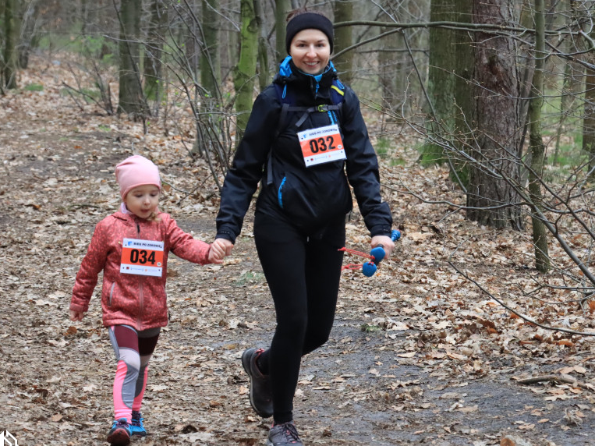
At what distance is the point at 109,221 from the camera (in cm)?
827

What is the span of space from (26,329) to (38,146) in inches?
554

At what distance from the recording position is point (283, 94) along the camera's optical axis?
778cm

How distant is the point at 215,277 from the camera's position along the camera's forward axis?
52.5 ft

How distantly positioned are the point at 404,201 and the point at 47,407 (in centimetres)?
1226

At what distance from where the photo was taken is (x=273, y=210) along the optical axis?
25.3 ft

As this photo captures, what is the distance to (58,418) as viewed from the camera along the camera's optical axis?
8.90 meters

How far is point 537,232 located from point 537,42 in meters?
1.95

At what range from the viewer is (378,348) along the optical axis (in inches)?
467

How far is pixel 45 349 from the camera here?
1209cm

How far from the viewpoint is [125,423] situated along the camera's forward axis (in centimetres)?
813

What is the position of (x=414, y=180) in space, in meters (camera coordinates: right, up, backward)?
(1.71, 0.62, -22.85)

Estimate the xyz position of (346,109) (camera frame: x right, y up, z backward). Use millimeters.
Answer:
(249, 574, -7920)

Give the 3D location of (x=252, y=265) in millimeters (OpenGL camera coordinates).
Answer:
(-479, -450, -16541)

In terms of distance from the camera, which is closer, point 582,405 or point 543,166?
point 582,405

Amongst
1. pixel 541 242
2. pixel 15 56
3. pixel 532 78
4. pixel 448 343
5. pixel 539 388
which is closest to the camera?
pixel 539 388

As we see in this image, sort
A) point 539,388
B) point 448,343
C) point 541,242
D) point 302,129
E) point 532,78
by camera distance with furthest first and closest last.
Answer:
point 532,78
point 541,242
point 448,343
point 539,388
point 302,129

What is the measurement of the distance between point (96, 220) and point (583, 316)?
8.93 meters

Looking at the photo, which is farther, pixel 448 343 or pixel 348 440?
pixel 448 343

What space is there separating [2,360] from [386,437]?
141 inches

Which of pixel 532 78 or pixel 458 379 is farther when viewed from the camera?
pixel 532 78

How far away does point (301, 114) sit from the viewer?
7.73 meters

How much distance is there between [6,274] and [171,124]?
49.9ft
